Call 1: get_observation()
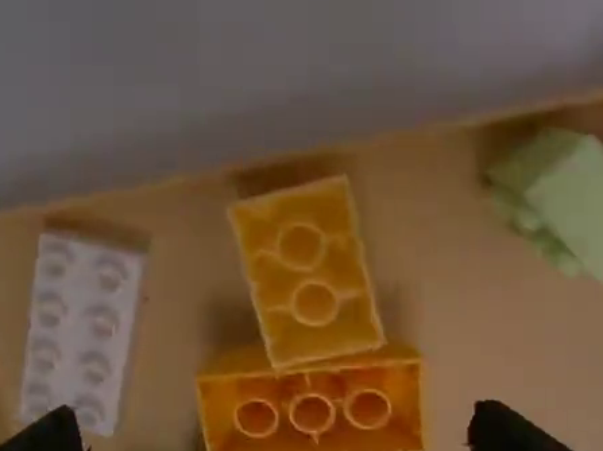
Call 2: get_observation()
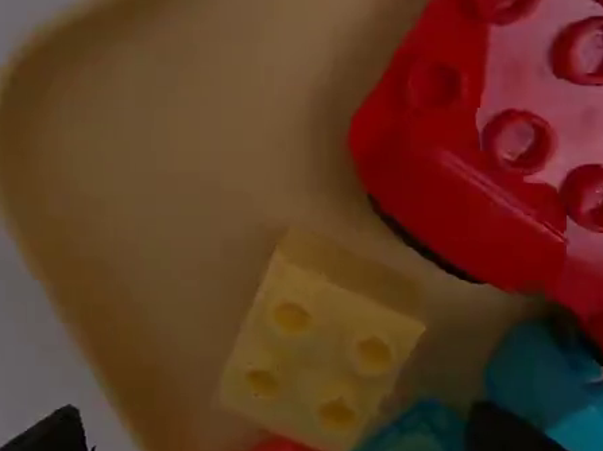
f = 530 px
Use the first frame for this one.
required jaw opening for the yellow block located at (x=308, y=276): 3.1 cm
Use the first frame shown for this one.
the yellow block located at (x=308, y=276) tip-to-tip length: 4.7 cm
